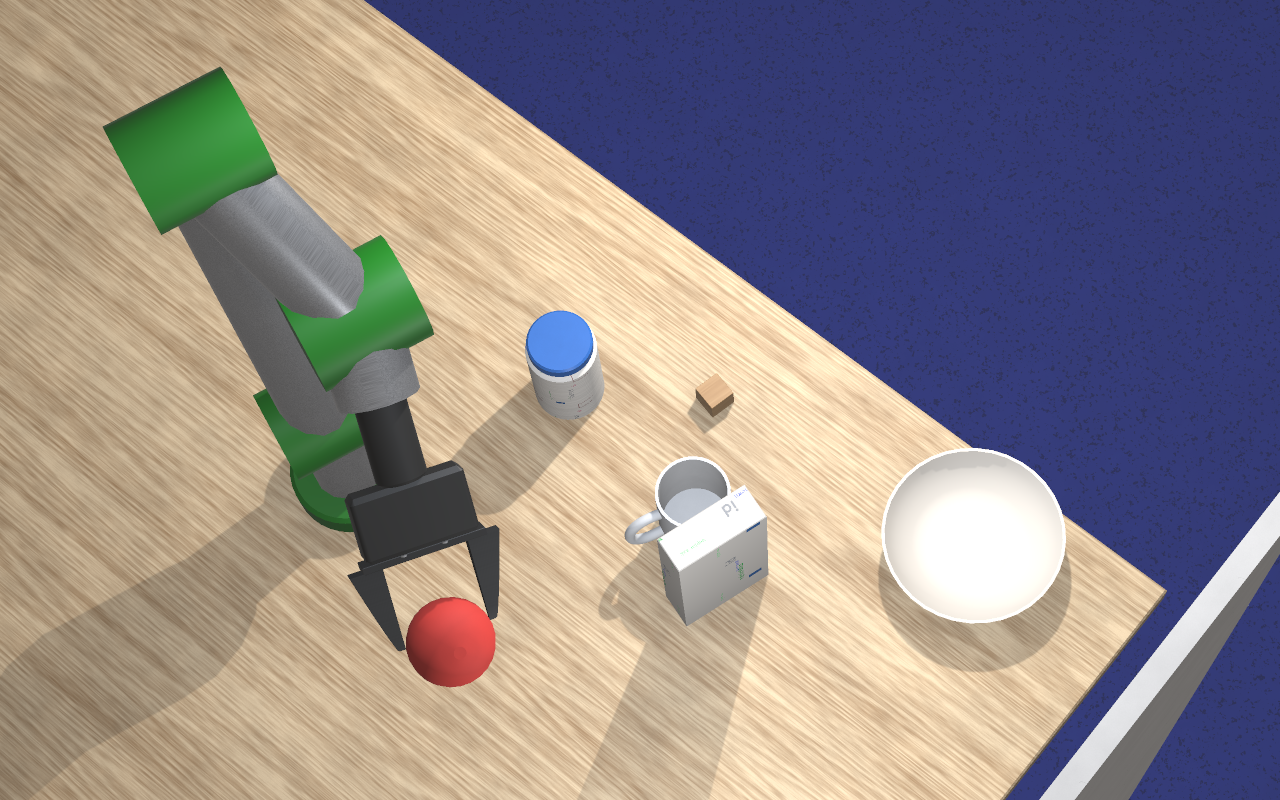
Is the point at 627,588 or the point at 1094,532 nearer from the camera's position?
the point at 627,588

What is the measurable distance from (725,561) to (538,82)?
1350 mm

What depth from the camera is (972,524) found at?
243.0cm

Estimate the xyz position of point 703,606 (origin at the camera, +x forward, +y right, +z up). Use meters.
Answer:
(2.388, 0.059, -0.192)

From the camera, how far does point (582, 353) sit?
2378 mm

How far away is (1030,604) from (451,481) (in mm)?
636

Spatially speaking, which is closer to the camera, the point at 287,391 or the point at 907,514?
the point at 287,391

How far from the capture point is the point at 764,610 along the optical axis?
7.926 ft

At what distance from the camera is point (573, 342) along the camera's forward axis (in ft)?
7.816

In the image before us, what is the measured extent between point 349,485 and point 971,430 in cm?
113.0

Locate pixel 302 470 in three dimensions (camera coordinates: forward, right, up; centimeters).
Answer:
(229.0, -30.1, -6.3)

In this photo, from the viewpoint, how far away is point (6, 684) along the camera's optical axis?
2.431 metres

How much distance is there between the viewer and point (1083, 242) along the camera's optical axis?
3.378 metres

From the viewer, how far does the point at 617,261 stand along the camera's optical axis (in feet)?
8.361

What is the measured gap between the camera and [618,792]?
2363 millimetres

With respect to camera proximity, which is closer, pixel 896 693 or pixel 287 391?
pixel 287 391

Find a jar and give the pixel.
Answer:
[564,365]

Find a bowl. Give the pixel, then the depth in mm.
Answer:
(973, 535), 2426 mm

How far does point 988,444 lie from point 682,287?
87.1cm
